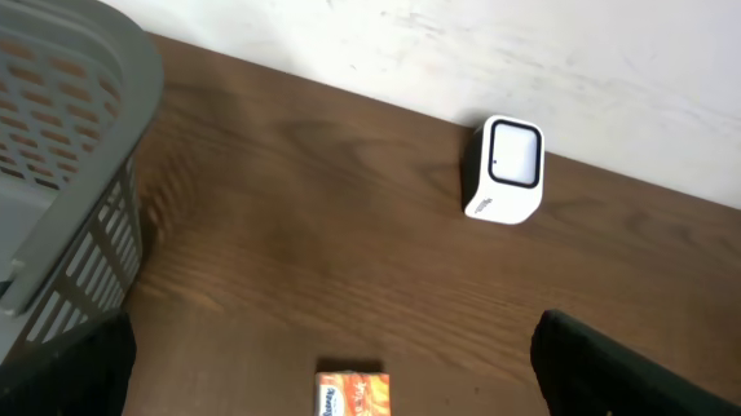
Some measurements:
1. In the approach direction, what's the distance between the fingertips and the orange box @ x=354, y=394?
about 8.0 inches
2. In the approach direction, what's the distance between the fingertips and the grey plastic basket @ x=38, y=74?
about 9.6 inches
3. Alignment to the grey plastic basket @ x=38, y=74, two components please: lateral and vertical.
left by 8.6 inches, up by 0.4 inches
4. How far do the fingertips need to slide left or right to match up with the orange box @ x=354, y=394?
right by 1.0 inches
